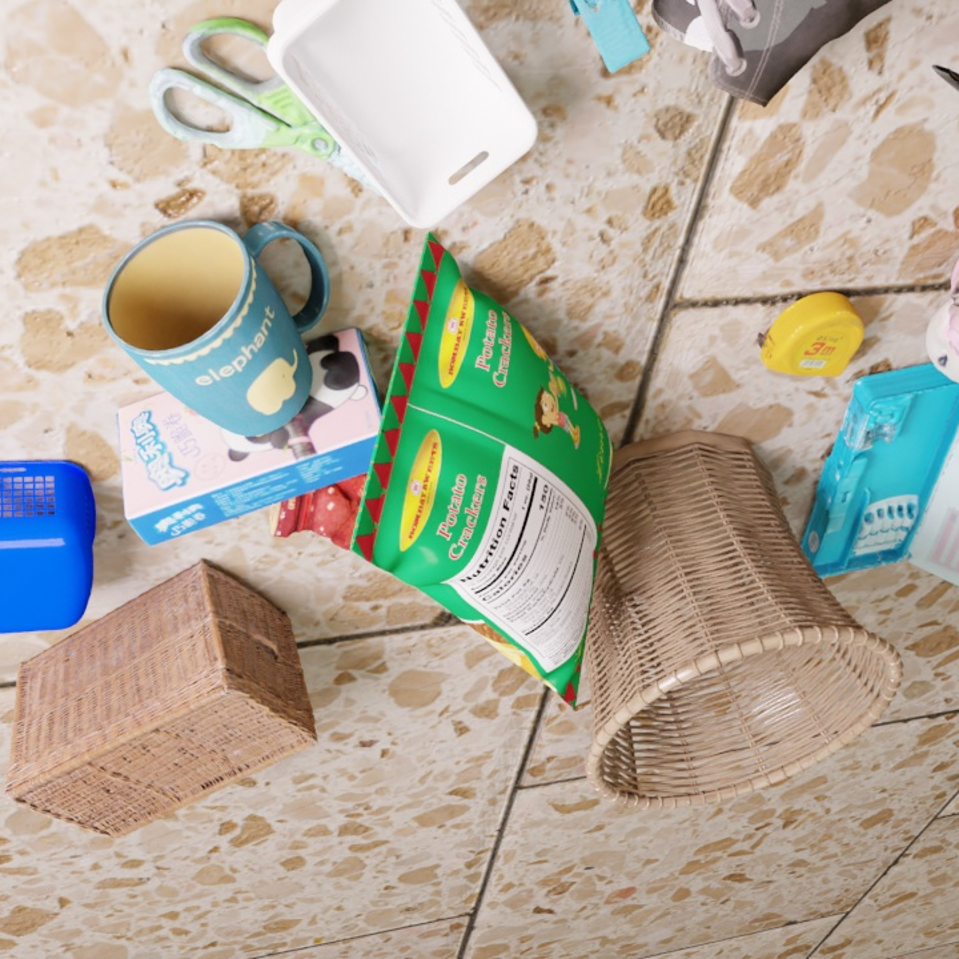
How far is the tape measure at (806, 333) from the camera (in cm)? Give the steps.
Opposite edges: (761, 337), (864, 336)
Actual span ~ 6.9 cm
Apparent span = sqrt((864 - 761)**2 + (337 - 336)**2) = 103 px
Focal length ~ 1220 px
Distance = focal length * actual span / apparent span = 1220 * 6.9 / 103 = 81.7 cm
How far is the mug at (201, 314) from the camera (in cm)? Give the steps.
Opposite edges: (100, 307), (327, 307)
Actual span ~ 12.2 cm
Apparent span = 327 - 100 = 227 px
Distance = focal length * actual span / apparent span = 1220 * 12.2 / 227 = 65.6 cm
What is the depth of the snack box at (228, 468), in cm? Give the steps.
Opposite edges: (122, 480), (378, 393)
Actual span ~ 15.7 cm
Apparent span = sqrt((378 - 122)**2 + (480 - 393)**2) = 270 px
Distance = focal length * actual span / apparent span = 1220 * 15.7 / 270 = 70.9 cm
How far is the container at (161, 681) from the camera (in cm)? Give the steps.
Opposite edges: (7, 780), (295, 636)
Actual span ~ 23.0 cm
Apparent span = sqrt((295 - 7)**2 + (780 - 636)**2) = 322 px
Distance = focal length * actual span / apparent span = 1220 * 23.0 / 322 = 87.1 cm
